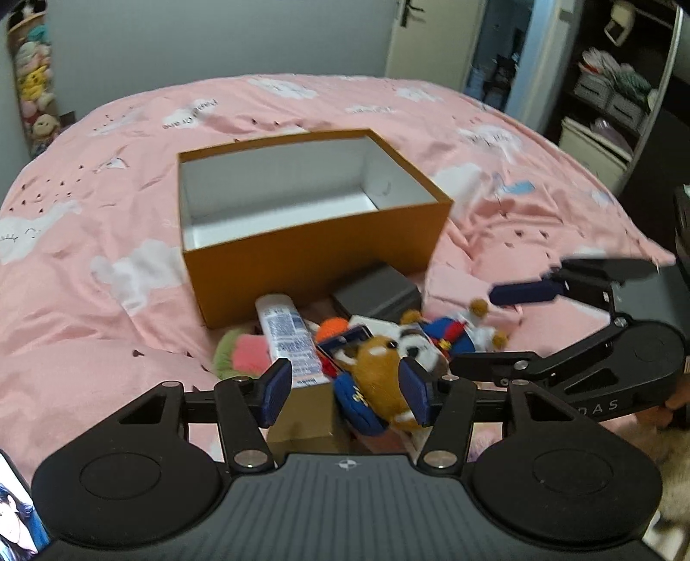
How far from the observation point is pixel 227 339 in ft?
0.95

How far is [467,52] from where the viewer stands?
199.4cm

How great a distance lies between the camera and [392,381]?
0.597 feet

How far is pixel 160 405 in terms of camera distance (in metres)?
0.08

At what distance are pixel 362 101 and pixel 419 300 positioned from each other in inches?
35.17

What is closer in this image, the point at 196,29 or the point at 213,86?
the point at 213,86

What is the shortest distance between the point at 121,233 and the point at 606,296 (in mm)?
561

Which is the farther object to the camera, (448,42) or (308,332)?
(448,42)

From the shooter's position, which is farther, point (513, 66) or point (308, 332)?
point (513, 66)

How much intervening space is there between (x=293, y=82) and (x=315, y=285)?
3.211 feet

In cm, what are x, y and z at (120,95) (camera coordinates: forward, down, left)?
(139.2, -122.1, 144.5)

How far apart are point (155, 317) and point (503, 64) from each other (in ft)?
16.09

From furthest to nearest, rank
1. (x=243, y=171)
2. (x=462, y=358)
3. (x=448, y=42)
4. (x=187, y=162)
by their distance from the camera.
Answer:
(x=448, y=42) > (x=243, y=171) > (x=187, y=162) > (x=462, y=358)

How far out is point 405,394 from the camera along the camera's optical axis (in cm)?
11.8

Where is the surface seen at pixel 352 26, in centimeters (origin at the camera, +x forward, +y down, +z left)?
(167.2, -177.8, -2.8)

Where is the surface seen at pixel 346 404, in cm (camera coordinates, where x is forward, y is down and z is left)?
(19.8, 7.5, 0.1)

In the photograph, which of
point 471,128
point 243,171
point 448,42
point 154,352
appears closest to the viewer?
point 154,352

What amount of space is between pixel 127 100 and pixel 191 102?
0.50m

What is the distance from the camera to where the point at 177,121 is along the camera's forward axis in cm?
69.3

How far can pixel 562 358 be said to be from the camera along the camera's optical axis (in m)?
0.13

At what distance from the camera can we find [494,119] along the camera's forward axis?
3.095 feet

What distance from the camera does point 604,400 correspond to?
0.324 feet

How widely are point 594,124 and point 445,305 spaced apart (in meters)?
2.12
